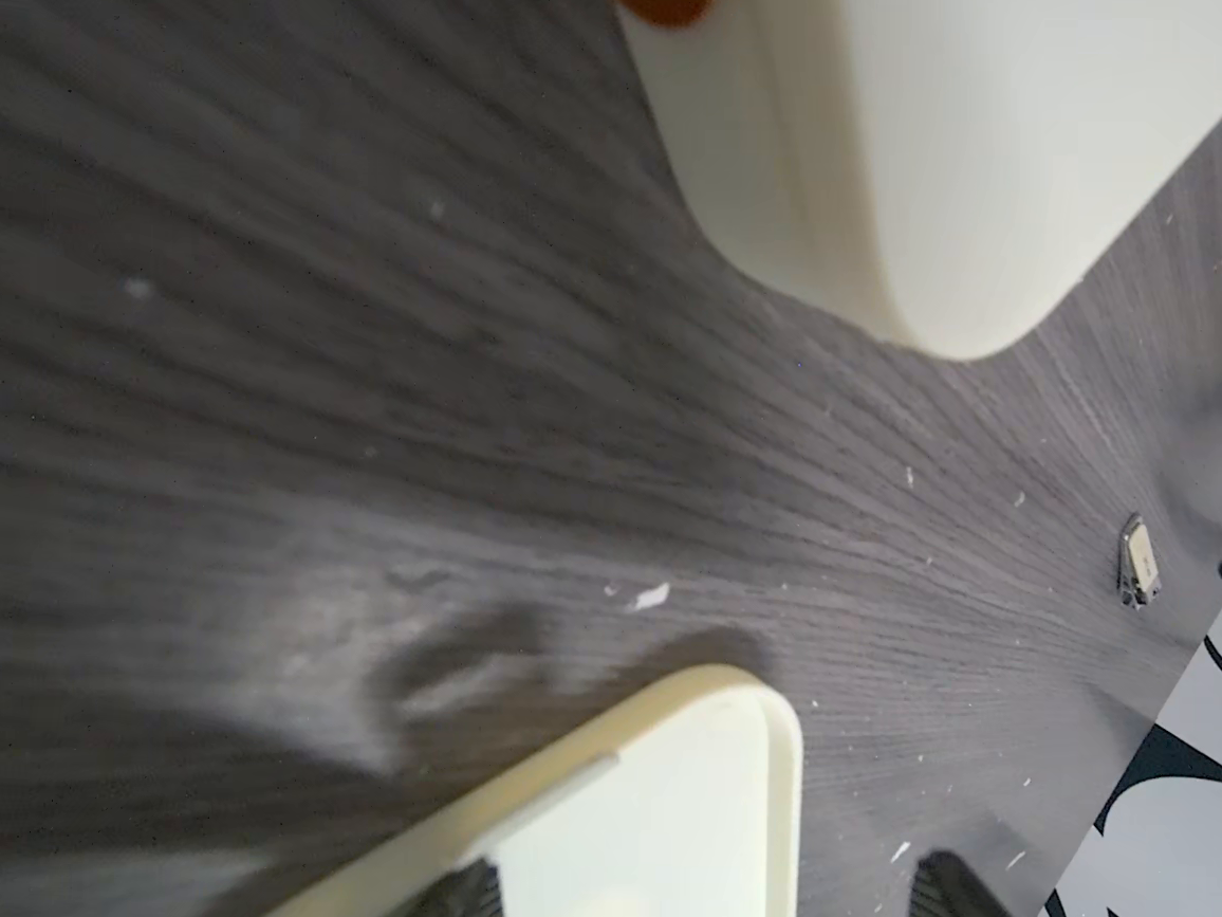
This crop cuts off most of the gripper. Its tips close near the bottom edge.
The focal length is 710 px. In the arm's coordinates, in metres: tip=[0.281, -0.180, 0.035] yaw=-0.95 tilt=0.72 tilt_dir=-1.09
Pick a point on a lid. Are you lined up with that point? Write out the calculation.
Lid: pixel (633, 833)
Going straight down, the gripper lands at: (614, 809)
Offset right in the image ~ 0.003 m
Offset up in the image ~ -0.008 m
Image right, in the arm's axes = (cos(yaw), sin(yaw)) = (cos(-0.95), sin(-0.95)) = (0.582, -0.813)
Image up, in the arm's axes = (-sin(yaw), cos(yaw)) = (0.813, 0.582)
Move = offset right * image right + offset up * image up = 0.003 * (0.582, -0.813) + (-0.008) * (0.813, 0.582) = (-0.005, -0.007) m
Goal = tip + move = (0.281, -0.180) + (-0.005, -0.007) = (0.276, -0.187) m
Length of the move = sqrt((-0.005)**2 + (-0.007)**2) = 0.009 m
Lined up (within 0.02 m)? 0.009 < 0.02, so yes
